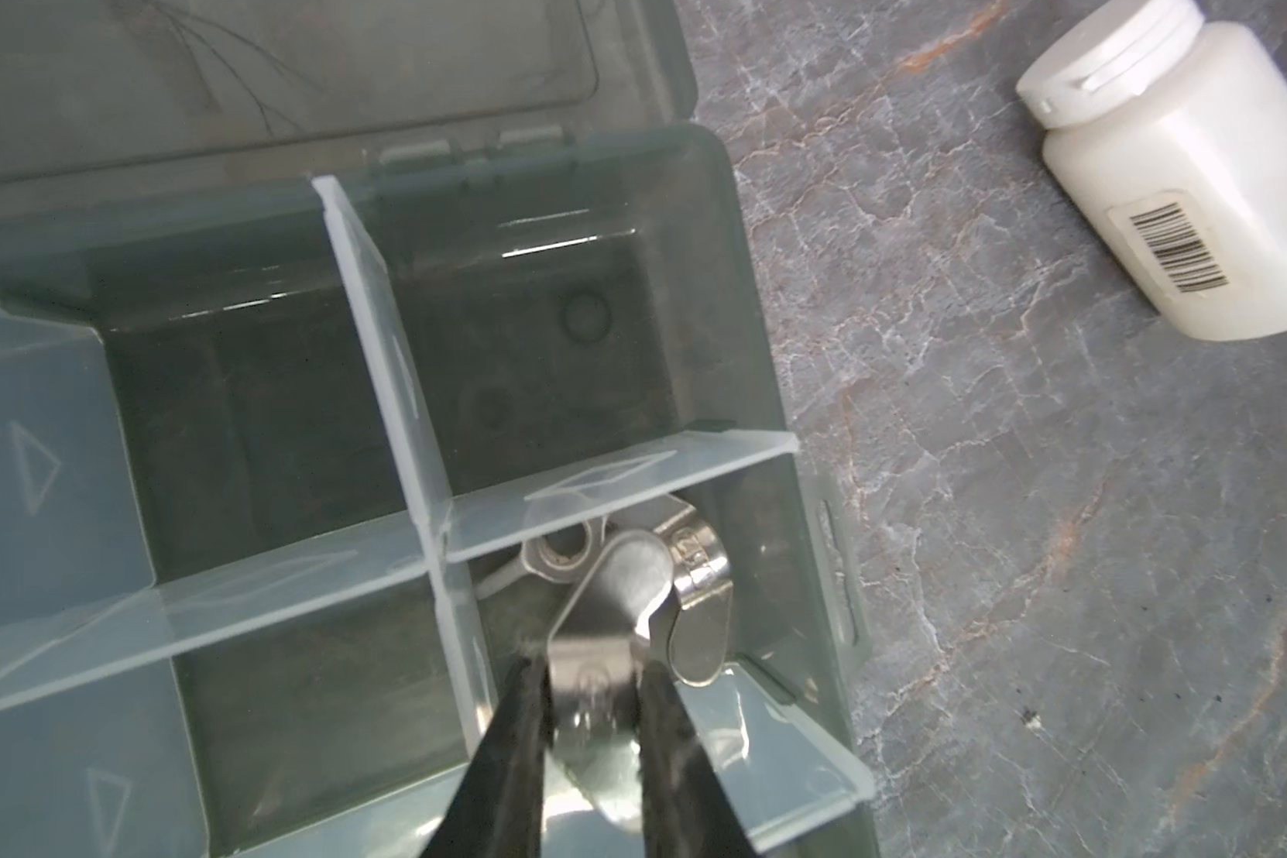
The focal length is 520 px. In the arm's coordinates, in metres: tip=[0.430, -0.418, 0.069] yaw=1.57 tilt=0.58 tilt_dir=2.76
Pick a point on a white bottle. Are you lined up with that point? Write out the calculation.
White bottle: at (1165, 104)
Spot straight below the gripper: (540, 597)
Gap right in the picture: about 0.174 m
Gap up in the picture: about 0.129 m
Picture right, in the arm's axes = (cos(yaw), sin(yaw)) = (cos(1.57), sin(1.57)) = (0.001, 1.000)
Picture up, in the arm's axes = (-sin(yaw), cos(yaw)) = (-1.000, 0.001)
Move = gap right * picture right + gap up * picture up = 0.174 * (0.001, 1.000) + 0.129 * (-1.000, 0.001) = (-0.129, 0.174) m
Target = tip + move = (0.430, -0.418) + (-0.129, 0.174) = (0.301, -0.244) m
Length of the move = sqrt((-0.129)^2 + 0.174^2) = 0.217 m
Lined up (within 0.02 m)? 0.217 >= 0.02, so no
